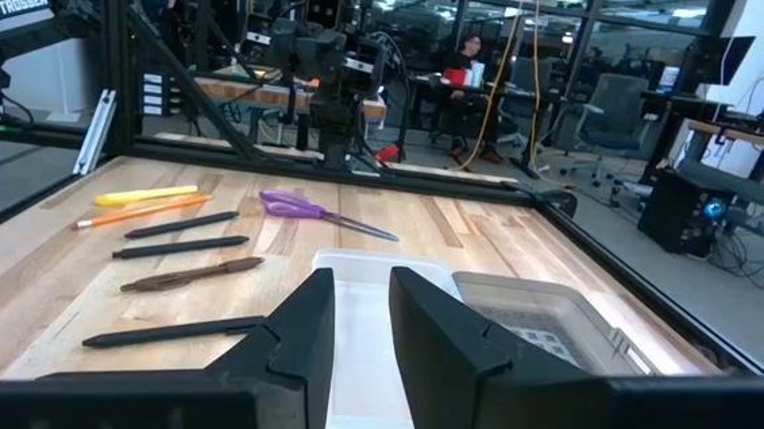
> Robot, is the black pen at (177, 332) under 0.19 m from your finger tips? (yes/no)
No
